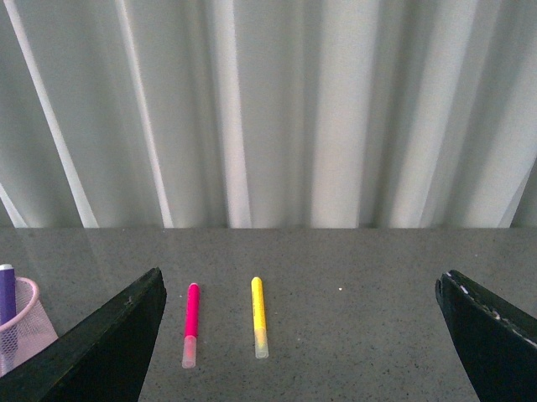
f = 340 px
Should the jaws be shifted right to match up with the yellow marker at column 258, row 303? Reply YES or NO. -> NO
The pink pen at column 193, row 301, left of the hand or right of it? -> left
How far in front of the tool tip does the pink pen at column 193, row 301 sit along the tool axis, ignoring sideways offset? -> about 26.1cm
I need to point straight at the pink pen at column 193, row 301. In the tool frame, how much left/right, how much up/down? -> left: 11.5cm, down: 28.1cm
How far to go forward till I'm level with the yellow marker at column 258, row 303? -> about 25.6cm
